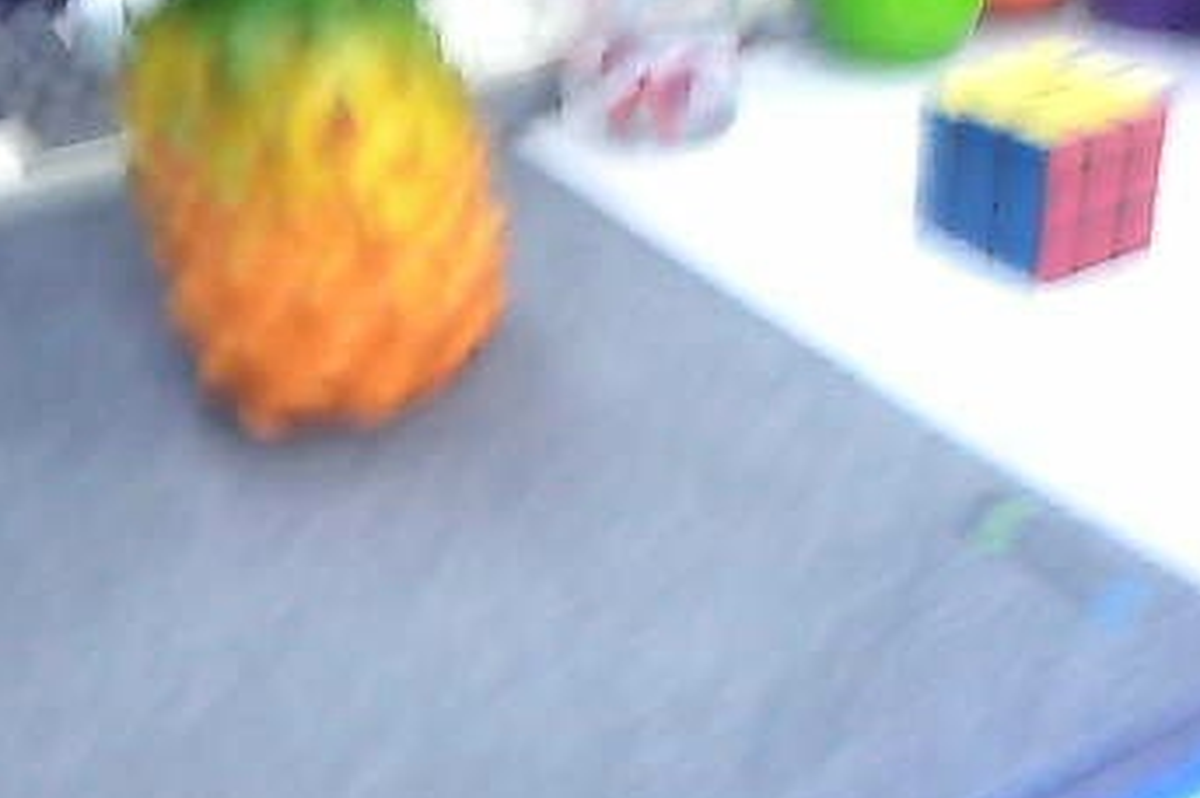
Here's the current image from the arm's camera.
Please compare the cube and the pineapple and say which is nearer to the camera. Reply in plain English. The pineapple, I think.
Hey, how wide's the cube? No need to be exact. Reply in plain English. It measures about 0.08 meters.
